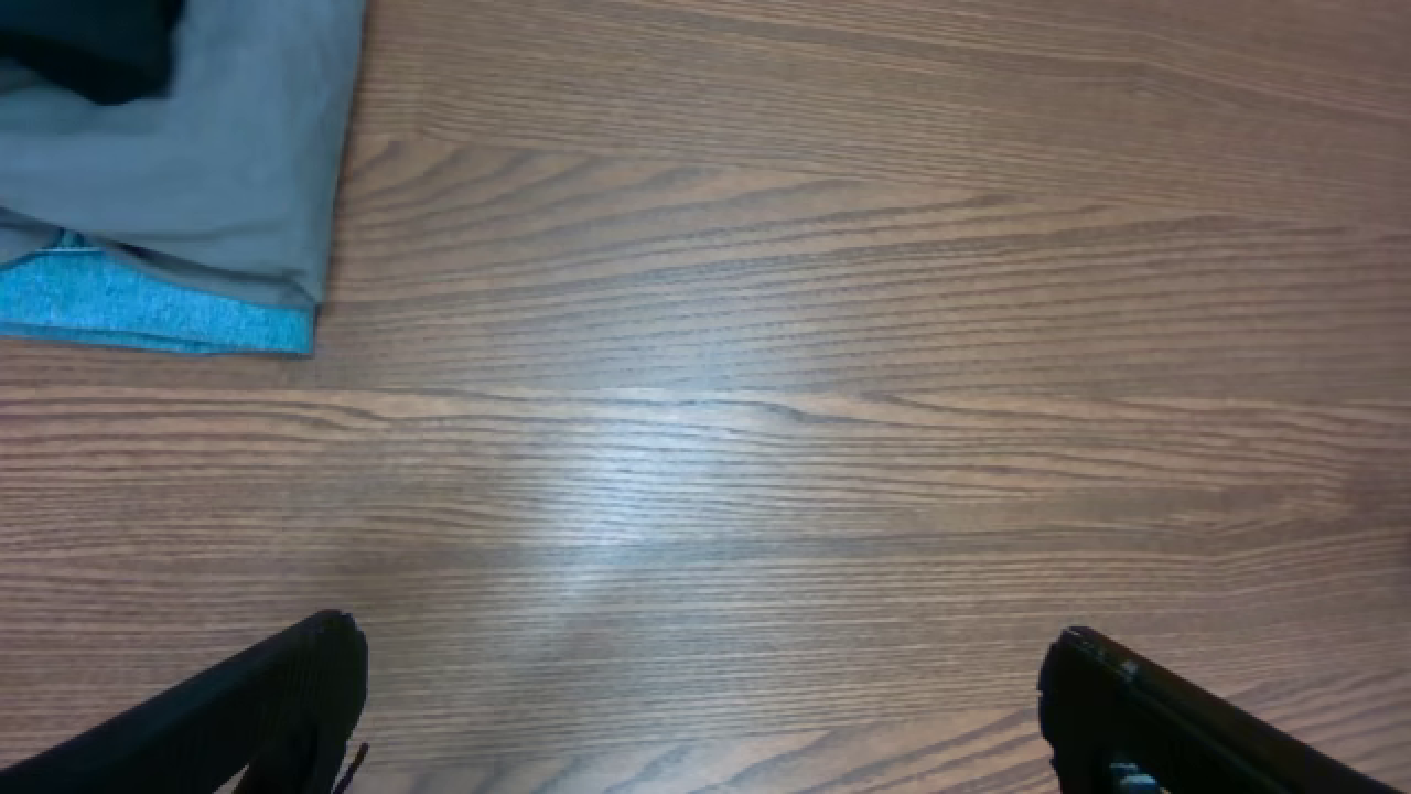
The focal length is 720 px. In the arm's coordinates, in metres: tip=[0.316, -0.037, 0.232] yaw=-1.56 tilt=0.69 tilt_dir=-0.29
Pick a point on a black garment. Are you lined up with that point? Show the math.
Black garment: at (95, 43)
Spot straight below the gripper: (576, 571)
Gap right in the image ≈ -0.167 m
Gap up in the image ≈ 0.168 m
Image right, in the arm's axes = (cos(yaw), sin(yaw)) = (cos(-1.56), sin(-1.56)) = (0.011, -1.000)
Image up, in the arm's axes = (-sin(yaw), cos(yaw)) = (1.000, 0.011)
Move = gap right * image right + gap up * image up = -0.167 * (0.011, -1.000) + 0.168 * (1.000, 0.011) = (0.166, 0.169) m
New position = tip + move = (0.316, -0.037) + (0.166, 0.169) = (0.482, 0.132) m
Length of the move = sqrt(0.166^2 + 0.169^2) = 0.237 m
Lined up (within 0.02 m)? 0.237 >= 0.02, so no
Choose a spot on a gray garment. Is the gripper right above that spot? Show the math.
Gray garment: at (188, 175)
Spot straight below the gripper: (576, 571)
Gap right in the image ≈ -0.150 m
Gap up in the image ≈ 0.141 m
Image right, in the arm's axes = (cos(yaw), sin(yaw)) = (cos(-1.56), sin(-1.56)) = (0.011, -1.000)
Image up, in the arm's axes = (-sin(yaw), cos(yaw)) = (1.000, 0.011)
Move = gap right * image right + gap up * image up = -0.150 * (0.011, -1.000) + 0.141 * (1.000, 0.011) = (0.139, 0.152) m
New position = tip + move = (0.316, -0.037) + (0.139, 0.152) = (0.455, 0.115) m
Length of the move = sqrt(0.139^2 + 0.152^2) = 0.206 m
Lined up (within 0.02 m)? 0.206 >= 0.02, so no
